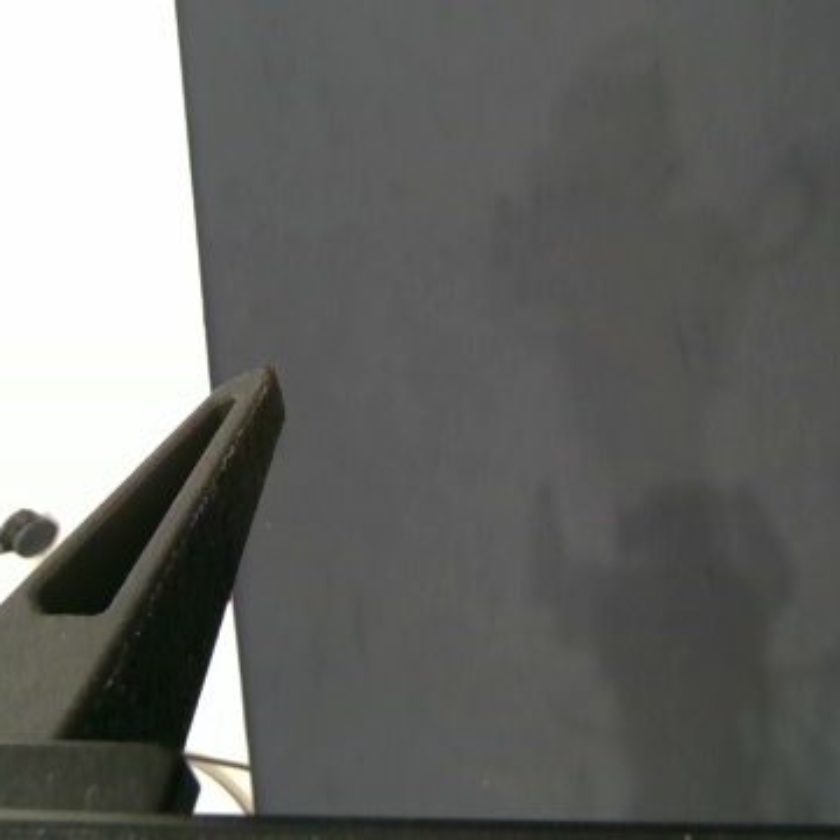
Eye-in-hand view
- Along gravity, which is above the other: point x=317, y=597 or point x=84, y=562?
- Point x=84, y=562.
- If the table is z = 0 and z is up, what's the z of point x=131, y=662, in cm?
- 35.0 centimeters.
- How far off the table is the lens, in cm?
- 41.7 centimeters.
